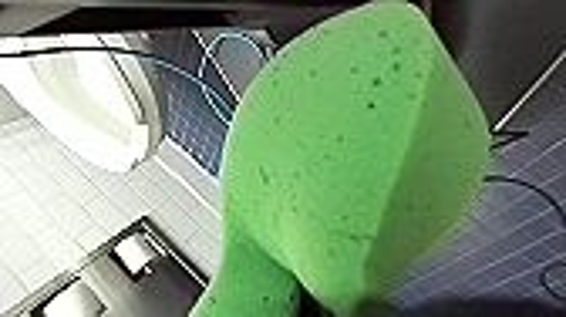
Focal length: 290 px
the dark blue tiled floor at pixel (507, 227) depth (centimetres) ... 66.5
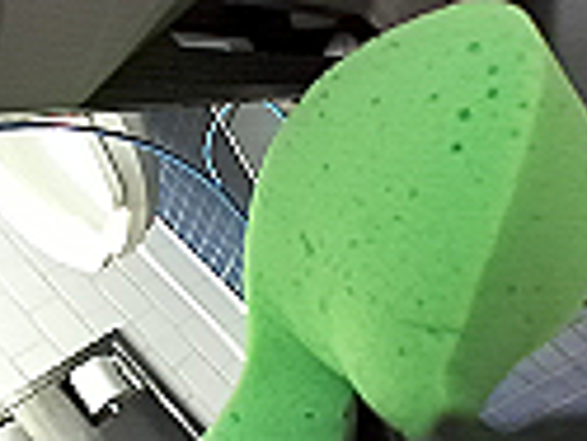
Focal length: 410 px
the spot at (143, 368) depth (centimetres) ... 99.5
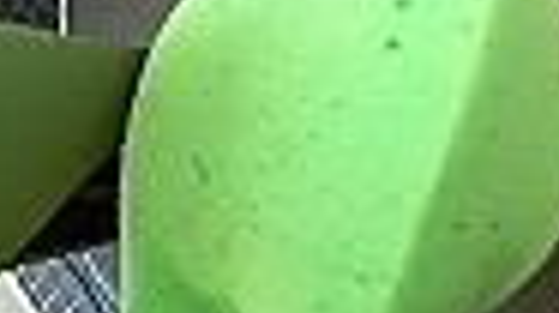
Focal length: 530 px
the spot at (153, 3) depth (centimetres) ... 53.1
